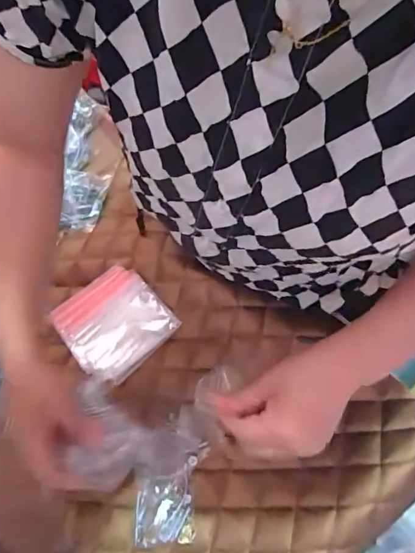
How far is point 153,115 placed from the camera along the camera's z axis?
0.279 metres

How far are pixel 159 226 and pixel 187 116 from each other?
0.390 metres

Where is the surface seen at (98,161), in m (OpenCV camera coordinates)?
(-0.186, -0.194, 0.712)

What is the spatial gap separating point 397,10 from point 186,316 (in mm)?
458

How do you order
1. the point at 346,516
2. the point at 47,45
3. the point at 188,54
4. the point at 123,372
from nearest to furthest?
1. the point at 188,54
2. the point at 47,45
3. the point at 346,516
4. the point at 123,372

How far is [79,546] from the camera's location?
46.6 centimetres

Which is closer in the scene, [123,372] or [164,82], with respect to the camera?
[164,82]

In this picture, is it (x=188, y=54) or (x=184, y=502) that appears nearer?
(x=188, y=54)

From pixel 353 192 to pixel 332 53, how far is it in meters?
0.081

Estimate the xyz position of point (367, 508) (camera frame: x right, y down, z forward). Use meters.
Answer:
(0.164, 0.242, 0.479)

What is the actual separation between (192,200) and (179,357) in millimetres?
302

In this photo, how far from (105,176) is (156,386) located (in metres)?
0.331

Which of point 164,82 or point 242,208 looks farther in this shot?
point 242,208

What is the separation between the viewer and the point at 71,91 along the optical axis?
38.3 cm

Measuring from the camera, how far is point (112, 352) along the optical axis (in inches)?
22.90

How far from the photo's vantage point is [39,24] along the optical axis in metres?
0.258

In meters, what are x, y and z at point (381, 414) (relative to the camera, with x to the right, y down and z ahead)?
(0.202, 0.162, 0.538)

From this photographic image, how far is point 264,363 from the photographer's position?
0.562m

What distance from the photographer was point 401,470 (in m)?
0.492

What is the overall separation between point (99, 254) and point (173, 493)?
338 mm

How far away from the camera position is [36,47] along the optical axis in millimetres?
276

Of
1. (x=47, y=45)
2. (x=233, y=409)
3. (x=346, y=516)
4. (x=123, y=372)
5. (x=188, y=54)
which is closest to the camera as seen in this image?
(x=188, y=54)

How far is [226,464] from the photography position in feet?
1.788
